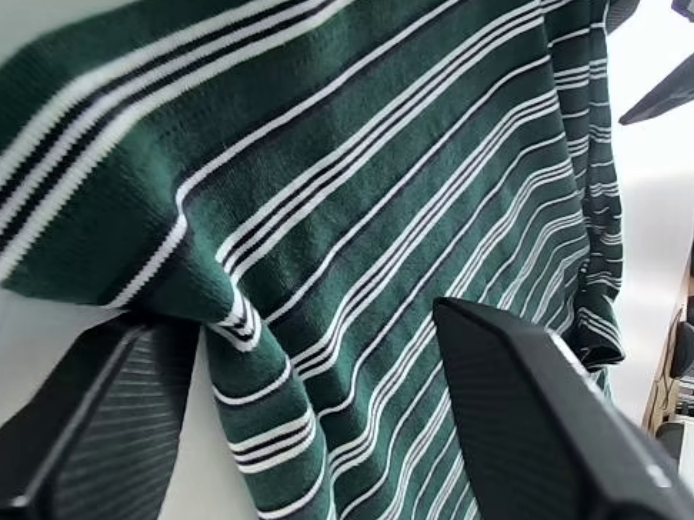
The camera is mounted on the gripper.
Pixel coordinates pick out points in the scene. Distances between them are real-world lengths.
[request] distance pixel 500,90 and pixel 19,370
[reply] approx. 0.179 m
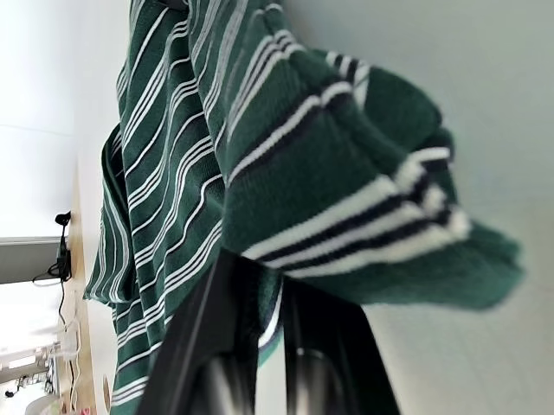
[request] distance pixel 139,237 and pixel 370,180
[reply] approx. 0.199 m
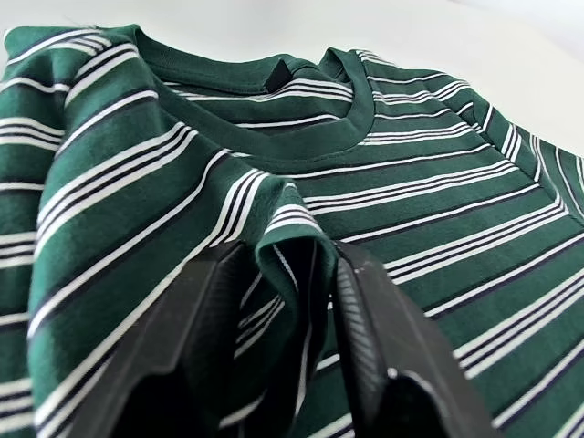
[request] distance pixel 442,178 and pixel 551,347
[reply] approx. 0.098 m
